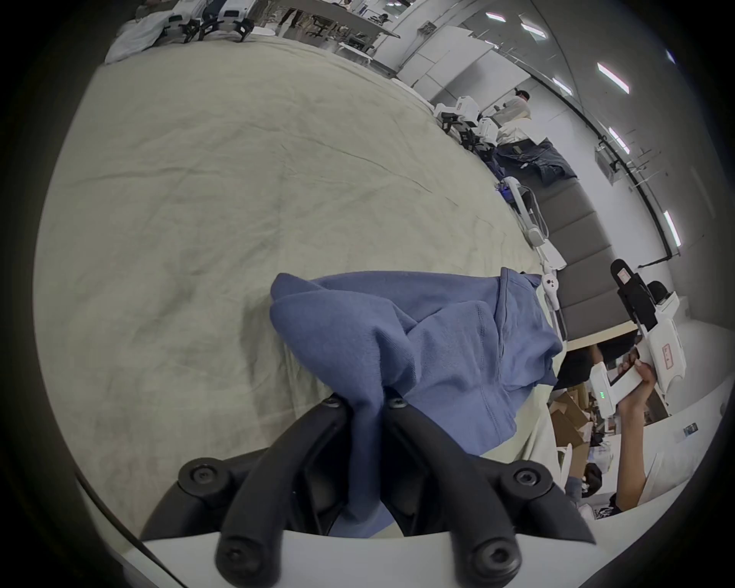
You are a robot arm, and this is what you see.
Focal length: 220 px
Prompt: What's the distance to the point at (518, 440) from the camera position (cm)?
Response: Roughly 21.4 centimeters.

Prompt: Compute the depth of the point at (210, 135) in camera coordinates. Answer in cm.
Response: Roughly 11.8 centimeters.

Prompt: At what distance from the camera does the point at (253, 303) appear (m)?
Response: Roughly 0.107 meters.

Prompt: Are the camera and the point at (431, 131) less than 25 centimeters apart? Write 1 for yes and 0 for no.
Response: 0

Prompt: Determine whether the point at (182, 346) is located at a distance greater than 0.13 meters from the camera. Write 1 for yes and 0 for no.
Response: 0

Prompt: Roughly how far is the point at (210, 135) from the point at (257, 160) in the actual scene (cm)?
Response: Roughly 5.7 centimeters.

